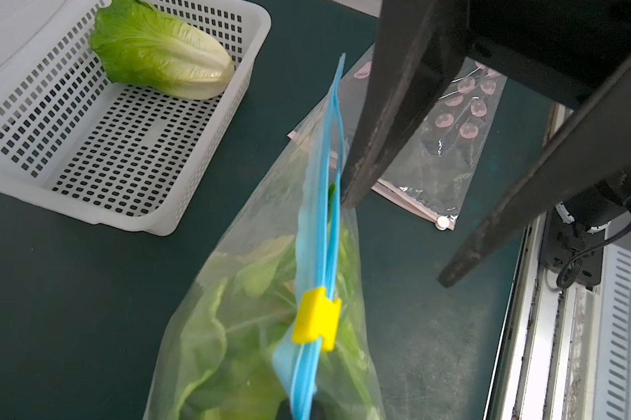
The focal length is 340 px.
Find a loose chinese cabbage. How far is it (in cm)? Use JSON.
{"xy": [162, 60], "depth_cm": 45.5}
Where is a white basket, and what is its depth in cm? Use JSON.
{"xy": [30, 194], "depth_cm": 32.9}
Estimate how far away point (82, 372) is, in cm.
35.9
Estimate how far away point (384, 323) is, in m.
0.395
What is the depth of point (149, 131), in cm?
49.2
